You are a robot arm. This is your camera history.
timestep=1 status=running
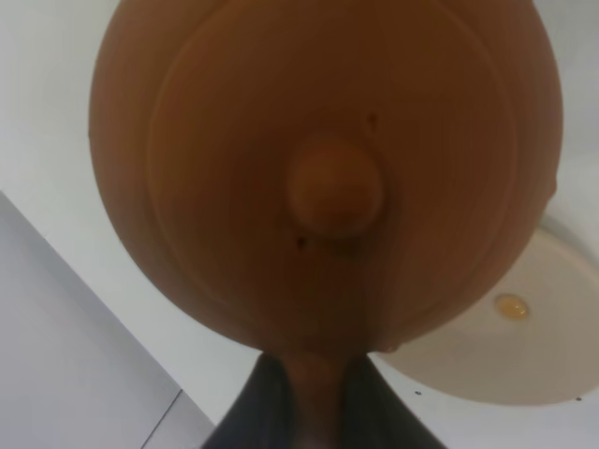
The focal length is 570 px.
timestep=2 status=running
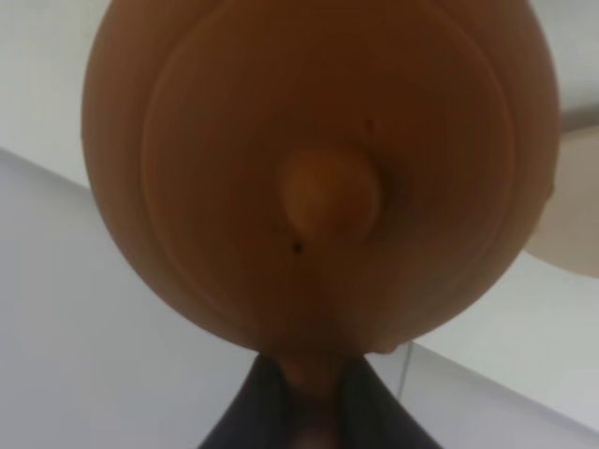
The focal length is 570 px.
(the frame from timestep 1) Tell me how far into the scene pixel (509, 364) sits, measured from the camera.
24.5 cm

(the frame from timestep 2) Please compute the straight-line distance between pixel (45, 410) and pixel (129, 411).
5.6 cm

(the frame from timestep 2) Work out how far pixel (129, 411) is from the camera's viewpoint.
40.6 cm

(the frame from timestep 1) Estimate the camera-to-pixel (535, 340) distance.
23.2 cm

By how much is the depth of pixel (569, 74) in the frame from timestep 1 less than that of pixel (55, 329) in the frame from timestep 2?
23.7 cm

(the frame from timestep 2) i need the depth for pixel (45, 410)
39.4 cm

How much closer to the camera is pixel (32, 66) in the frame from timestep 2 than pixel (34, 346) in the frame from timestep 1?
9.4 cm

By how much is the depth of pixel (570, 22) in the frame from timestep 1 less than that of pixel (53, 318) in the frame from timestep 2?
24.6 cm

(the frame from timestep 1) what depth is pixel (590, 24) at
14.4 cm

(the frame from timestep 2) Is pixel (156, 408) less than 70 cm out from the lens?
yep

